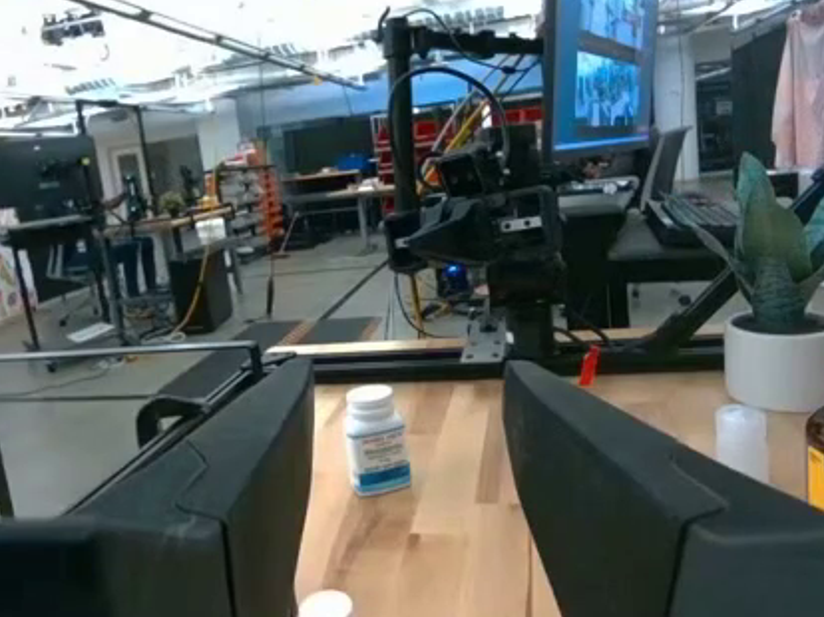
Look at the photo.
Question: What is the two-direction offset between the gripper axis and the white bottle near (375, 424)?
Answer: 0.6 centimeters to the right, then 22.7 centimeters down.

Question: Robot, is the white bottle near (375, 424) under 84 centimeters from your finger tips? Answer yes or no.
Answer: Yes.

